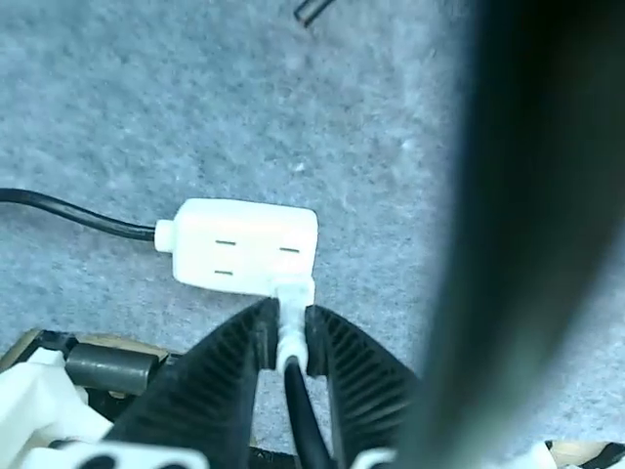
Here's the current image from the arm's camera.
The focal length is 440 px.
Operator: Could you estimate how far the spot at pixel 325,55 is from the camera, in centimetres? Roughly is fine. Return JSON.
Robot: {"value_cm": 14}
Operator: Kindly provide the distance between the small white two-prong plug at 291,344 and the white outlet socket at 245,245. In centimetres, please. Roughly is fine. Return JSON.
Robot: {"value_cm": 5}
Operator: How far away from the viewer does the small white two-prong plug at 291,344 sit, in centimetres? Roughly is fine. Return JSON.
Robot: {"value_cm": 12}
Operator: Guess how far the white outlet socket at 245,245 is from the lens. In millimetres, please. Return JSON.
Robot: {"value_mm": 152}
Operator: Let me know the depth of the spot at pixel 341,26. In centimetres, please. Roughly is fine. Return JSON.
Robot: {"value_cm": 14}
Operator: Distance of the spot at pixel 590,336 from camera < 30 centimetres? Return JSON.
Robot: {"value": true}
